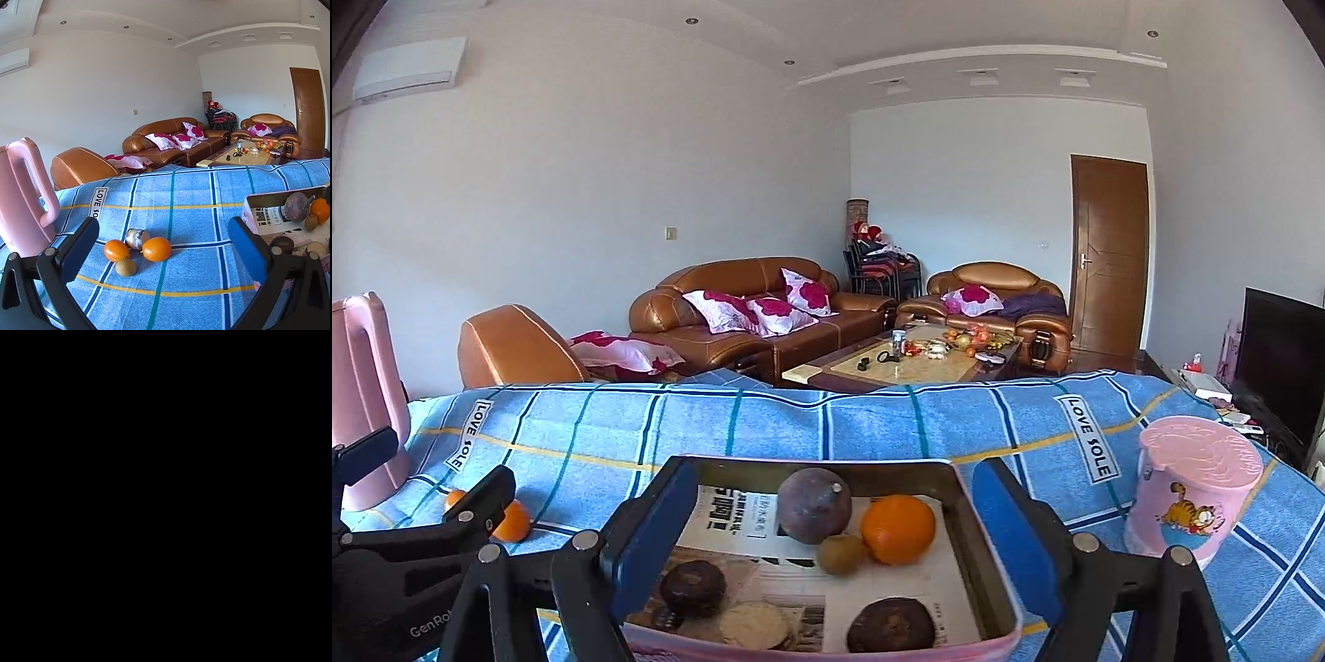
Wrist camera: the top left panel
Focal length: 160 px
Which one is farther, camera-wise: the tabletop at pixel x=192, y=192 or the point at x=83, y=126? the point at x=83, y=126
Estimate how far from the lens the kiwi at pixel x=126, y=267 is. approximately 16.2 cm
need distance the tabletop at pixel x=192, y=192 to the kiwi at pixel x=126, y=267 approximately 17.6 cm
Which is closer to the camera if you compare the point at x=249, y=65 and the small metal can at pixel x=136, y=238? the small metal can at pixel x=136, y=238
